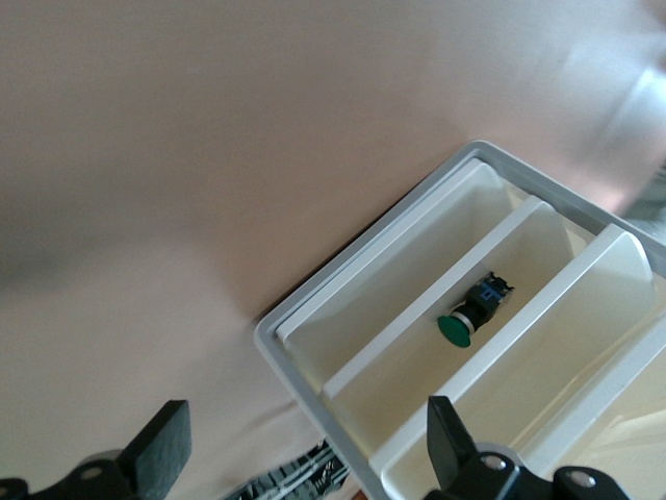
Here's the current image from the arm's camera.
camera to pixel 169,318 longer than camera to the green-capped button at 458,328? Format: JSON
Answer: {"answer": false}
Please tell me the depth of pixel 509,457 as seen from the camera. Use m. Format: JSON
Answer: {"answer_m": 0.105}
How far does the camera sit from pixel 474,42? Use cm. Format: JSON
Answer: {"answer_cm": 30.0}
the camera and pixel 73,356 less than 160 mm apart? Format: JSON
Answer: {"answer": false}
